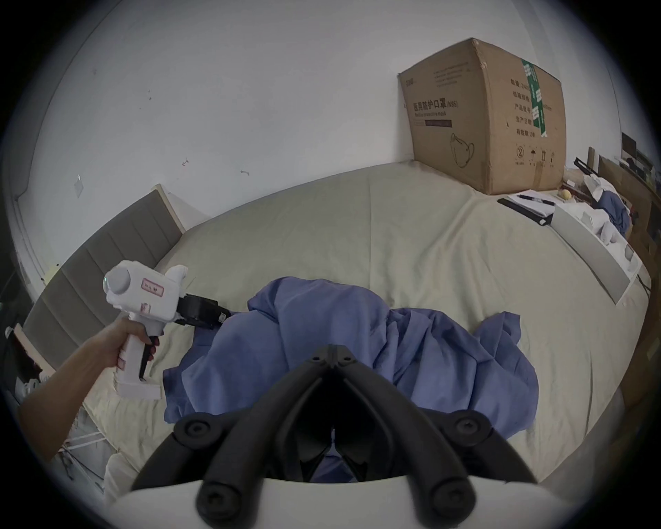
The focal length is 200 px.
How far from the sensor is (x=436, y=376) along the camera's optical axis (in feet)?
0.488

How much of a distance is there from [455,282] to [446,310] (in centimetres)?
5.7

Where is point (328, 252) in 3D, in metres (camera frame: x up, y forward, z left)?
(0.026, 0.405, 0.004)

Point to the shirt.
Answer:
[338,314]

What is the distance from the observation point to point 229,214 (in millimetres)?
938

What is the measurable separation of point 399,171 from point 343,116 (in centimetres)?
41.2

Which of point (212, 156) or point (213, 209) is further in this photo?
point (213, 209)

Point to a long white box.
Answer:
(594, 251)

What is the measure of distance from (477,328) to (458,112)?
674 millimetres

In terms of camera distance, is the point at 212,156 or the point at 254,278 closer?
the point at 254,278

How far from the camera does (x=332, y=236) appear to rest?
1.480ft

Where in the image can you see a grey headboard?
(89,268)

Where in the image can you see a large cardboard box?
(482,118)

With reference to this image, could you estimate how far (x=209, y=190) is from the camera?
3.162ft

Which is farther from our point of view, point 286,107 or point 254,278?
point 286,107

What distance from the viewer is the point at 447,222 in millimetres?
381

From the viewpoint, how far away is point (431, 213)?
0.427 metres

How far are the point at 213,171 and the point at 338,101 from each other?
77.3cm

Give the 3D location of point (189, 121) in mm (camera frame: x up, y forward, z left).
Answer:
(792, 698, 773)

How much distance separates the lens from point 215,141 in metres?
0.804

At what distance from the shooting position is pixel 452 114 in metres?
0.458
